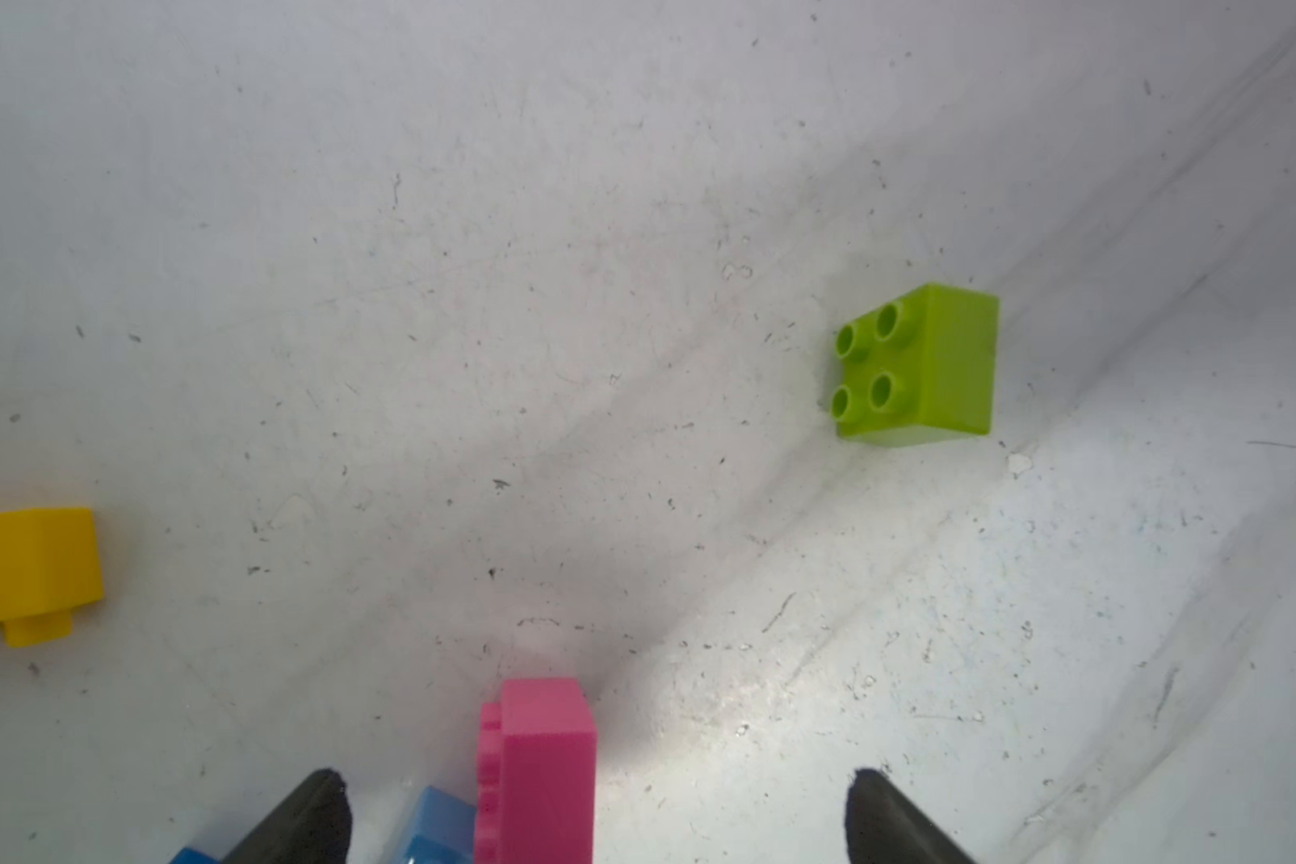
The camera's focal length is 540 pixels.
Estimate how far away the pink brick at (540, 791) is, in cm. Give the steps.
Physical span ≈ 2.3 cm
Opposite edges: (480, 790), (593, 793)
Apparent span = √((593 - 480)² + (793 - 790)²) = 113 px
Depth = focal length · physical span / apparent span = 540 · 2.3 / 113 = 11.0 cm
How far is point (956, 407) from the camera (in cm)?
12.6
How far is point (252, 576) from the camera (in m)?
0.123
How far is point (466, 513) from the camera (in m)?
0.132
